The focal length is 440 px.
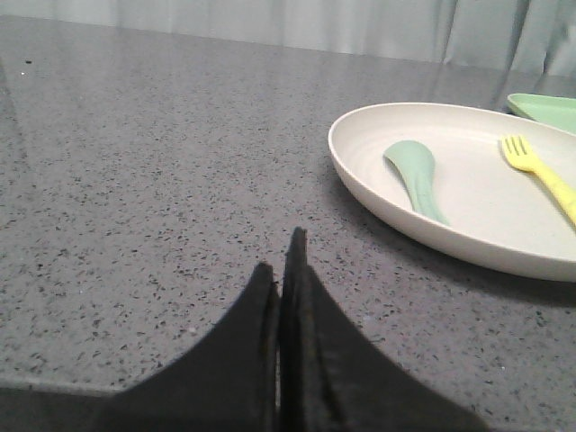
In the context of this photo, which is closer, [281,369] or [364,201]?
[281,369]

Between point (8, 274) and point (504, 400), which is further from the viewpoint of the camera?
point (8, 274)

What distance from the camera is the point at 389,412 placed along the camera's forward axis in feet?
0.197

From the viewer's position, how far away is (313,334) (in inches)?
3.26

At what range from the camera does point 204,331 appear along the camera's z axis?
183 mm

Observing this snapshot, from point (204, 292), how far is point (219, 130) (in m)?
0.200

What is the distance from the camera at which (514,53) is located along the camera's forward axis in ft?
2.314

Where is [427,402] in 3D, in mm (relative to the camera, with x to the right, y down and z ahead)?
(20, 29, 63)

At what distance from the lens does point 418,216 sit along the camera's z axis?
0.746ft

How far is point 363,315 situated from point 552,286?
4.36 inches

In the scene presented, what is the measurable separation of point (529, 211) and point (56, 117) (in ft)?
1.209

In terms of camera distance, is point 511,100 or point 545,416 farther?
point 511,100

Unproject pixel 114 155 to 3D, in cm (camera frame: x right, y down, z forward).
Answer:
(-12.4, -2.9, 31.6)

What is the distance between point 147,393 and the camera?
6.0cm

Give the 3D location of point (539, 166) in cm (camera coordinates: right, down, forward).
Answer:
(19.6, -2.3, 34.8)

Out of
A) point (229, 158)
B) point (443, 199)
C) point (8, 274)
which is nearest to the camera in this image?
point (8, 274)

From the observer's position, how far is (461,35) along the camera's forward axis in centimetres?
69.5

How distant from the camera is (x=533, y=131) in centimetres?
38.1

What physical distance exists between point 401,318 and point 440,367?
0.091 ft

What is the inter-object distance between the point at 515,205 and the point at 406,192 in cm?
7.5

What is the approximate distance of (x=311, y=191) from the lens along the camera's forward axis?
0.984 feet

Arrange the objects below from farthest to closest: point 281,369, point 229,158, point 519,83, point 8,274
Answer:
1. point 519,83
2. point 229,158
3. point 8,274
4. point 281,369

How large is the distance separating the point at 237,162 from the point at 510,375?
21.7cm
